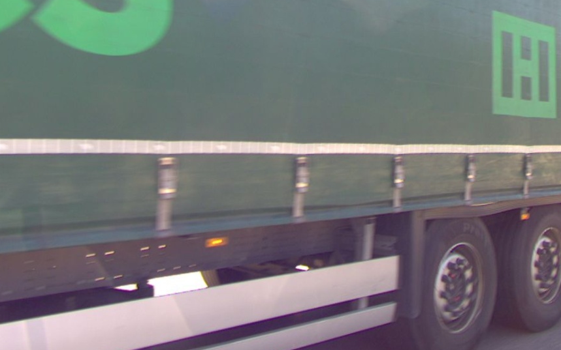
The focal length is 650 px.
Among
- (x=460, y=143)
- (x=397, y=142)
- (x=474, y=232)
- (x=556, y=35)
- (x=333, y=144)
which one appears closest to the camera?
(x=333, y=144)

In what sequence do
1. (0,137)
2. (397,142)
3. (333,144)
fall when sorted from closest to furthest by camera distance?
(0,137) → (333,144) → (397,142)

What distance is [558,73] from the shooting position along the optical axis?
5050 millimetres

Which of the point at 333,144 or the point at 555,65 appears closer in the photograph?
the point at 333,144

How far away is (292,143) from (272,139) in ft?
0.47

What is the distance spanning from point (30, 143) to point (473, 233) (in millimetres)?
5527

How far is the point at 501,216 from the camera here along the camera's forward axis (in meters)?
5.74

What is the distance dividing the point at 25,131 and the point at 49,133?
83 millimetres

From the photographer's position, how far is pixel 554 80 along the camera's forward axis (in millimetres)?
5042

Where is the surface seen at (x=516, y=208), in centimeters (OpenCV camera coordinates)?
(190, 26, 532)

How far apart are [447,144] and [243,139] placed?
168 centimetres

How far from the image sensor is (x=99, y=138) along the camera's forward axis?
2.41 metres

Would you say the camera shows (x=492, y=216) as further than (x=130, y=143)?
Yes

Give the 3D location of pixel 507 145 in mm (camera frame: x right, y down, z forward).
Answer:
(1591, -207, 4606)

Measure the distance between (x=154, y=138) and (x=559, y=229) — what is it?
411 cm

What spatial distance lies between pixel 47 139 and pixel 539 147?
385cm

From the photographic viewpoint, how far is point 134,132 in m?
2.48

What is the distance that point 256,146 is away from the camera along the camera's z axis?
2.92m

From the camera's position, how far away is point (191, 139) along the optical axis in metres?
2.65

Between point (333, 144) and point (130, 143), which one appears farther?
point (333, 144)

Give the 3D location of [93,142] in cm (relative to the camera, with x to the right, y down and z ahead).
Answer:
(-70, -12, 239)

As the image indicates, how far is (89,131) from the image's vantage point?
2.37 m

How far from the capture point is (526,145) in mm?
4768
